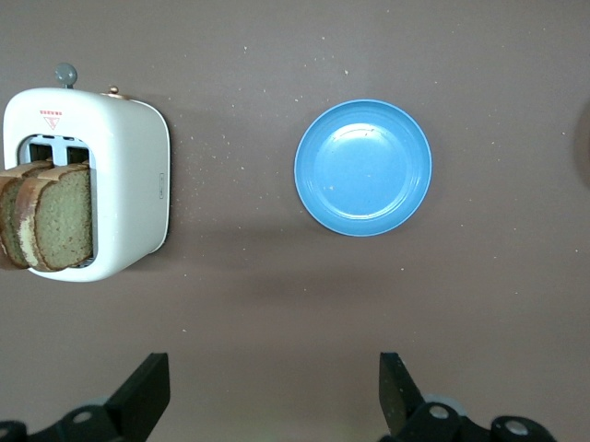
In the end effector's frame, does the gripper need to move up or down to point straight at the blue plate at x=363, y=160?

up

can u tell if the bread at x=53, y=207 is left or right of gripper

left

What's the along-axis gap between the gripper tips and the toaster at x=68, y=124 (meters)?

0.231m

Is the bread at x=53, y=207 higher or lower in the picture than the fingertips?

higher

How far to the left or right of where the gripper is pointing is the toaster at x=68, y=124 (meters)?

left 0.238m

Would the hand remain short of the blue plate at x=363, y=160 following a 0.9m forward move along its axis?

no

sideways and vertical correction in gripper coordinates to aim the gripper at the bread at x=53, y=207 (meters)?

left 0.233m, up 0.063m

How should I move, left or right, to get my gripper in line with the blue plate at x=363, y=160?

right

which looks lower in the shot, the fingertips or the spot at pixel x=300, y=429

the spot at pixel x=300, y=429

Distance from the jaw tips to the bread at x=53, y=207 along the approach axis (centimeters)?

19.4cm

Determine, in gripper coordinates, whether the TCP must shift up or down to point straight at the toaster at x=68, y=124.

up

